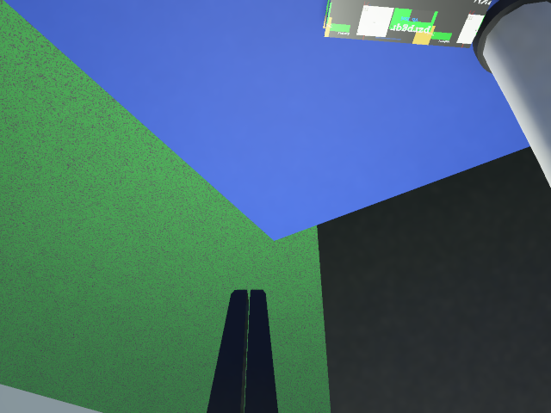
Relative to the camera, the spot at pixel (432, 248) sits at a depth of 80.5 cm.
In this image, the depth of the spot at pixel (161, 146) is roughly 167.3 cm.
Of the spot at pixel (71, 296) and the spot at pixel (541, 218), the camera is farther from the spot at pixel (71, 296).
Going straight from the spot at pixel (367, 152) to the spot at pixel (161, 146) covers 123.1 cm.
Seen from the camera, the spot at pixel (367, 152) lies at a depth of 59.5 cm.
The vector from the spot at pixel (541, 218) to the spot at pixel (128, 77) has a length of 68.2 cm.
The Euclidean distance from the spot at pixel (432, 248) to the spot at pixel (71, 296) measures 243.1 cm.
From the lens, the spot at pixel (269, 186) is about 64.9 cm away.
